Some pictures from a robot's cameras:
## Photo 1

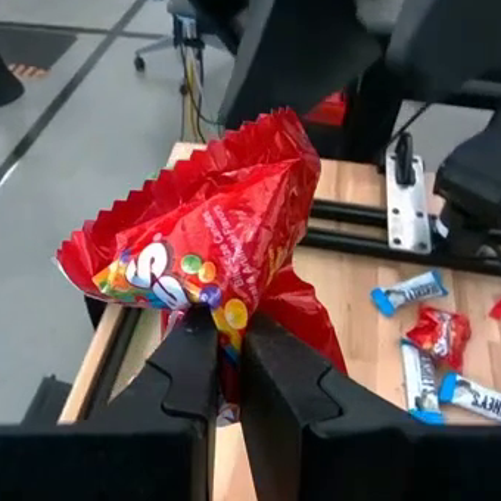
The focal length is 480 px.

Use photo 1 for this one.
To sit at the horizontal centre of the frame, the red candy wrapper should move left.
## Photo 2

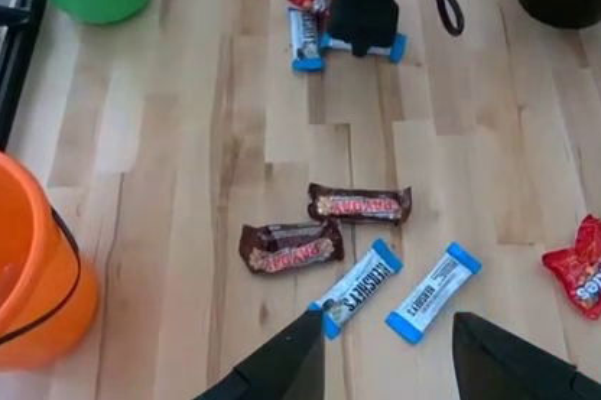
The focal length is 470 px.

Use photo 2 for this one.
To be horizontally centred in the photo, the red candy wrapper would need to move left.
